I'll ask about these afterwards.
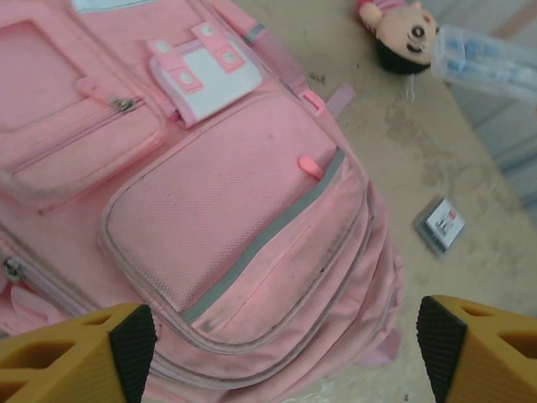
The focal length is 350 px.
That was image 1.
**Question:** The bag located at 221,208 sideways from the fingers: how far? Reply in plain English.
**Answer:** Something like 45 millimeters left.

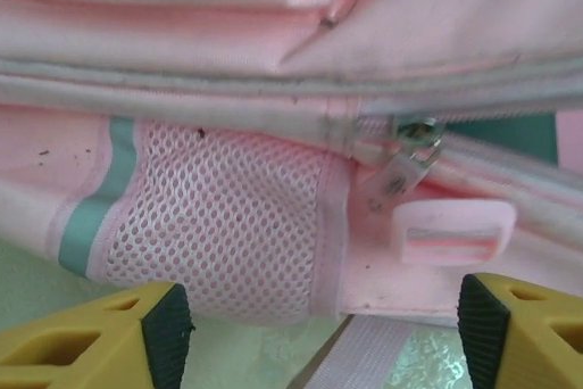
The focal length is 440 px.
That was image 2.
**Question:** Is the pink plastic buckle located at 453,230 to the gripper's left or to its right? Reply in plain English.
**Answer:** Should be right.

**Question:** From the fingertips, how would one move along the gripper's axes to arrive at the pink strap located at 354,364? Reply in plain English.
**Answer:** Looks like 16 millimeters right, 104 millimeters down and 61 millimeters forward.

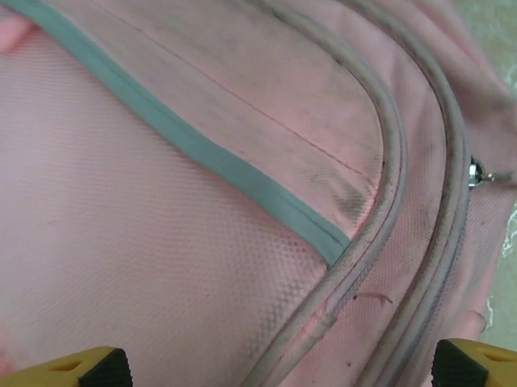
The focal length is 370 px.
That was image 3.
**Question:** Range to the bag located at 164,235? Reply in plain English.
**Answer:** Looks like 122 millimeters.

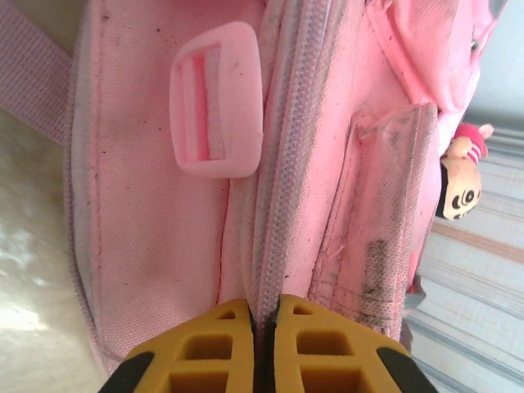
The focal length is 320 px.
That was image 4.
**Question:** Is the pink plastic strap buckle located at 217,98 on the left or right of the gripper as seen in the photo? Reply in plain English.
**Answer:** Left, that's it.

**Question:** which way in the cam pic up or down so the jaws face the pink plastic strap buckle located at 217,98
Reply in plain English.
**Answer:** Up.

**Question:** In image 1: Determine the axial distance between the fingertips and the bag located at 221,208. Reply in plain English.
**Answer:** Around 156 millimeters forward.

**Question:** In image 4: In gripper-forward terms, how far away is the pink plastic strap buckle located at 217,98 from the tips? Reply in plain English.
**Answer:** About 12 millimeters, forward only.

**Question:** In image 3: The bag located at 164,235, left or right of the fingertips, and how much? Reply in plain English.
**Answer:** Roughly 37 millimeters left for the bag located at 164,235.

